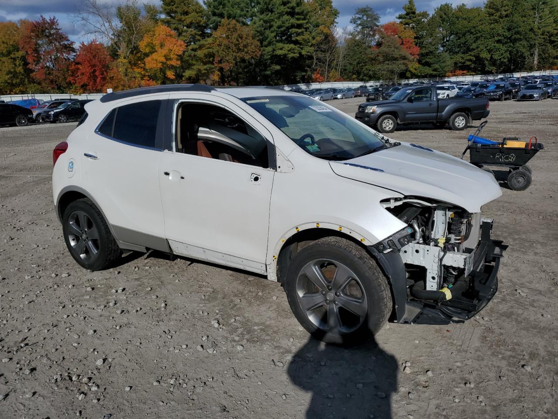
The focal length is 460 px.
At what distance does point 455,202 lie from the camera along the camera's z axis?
127 inches

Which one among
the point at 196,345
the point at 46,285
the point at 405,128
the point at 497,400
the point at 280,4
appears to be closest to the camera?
the point at 497,400

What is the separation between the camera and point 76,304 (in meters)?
4.47

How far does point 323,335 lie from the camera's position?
3652 millimetres

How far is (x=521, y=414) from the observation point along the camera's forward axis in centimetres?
288

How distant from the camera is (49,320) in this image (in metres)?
4.18

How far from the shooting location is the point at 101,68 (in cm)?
5309

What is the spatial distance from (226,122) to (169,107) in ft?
1.80

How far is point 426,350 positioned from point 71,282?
365 centimetres

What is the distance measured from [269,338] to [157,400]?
103cm

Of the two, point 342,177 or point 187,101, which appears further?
point 187,101

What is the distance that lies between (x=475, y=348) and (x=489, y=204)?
4633mm

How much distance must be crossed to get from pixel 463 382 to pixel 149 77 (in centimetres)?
5597

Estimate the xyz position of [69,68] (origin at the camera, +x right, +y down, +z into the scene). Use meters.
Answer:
(-24.81, -16.62, 54.84)

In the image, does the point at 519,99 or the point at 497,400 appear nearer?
the point at 497,400

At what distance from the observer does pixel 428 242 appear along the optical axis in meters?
3.49

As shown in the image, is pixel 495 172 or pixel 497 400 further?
pixel 495 172

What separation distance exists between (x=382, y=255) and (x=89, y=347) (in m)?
2.45

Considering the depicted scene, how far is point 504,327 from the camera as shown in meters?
3.87

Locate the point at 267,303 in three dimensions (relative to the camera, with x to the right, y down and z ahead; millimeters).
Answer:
(-105, 891, 4379)

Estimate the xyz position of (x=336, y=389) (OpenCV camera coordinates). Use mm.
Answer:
(397, 1234, 3193)

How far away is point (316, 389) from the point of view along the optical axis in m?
3.20

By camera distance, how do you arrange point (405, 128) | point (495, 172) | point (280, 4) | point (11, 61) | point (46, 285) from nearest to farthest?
point (46, 285)
point (495, 172)
point (405, 128)
point (11, 61)
point (280, 4)
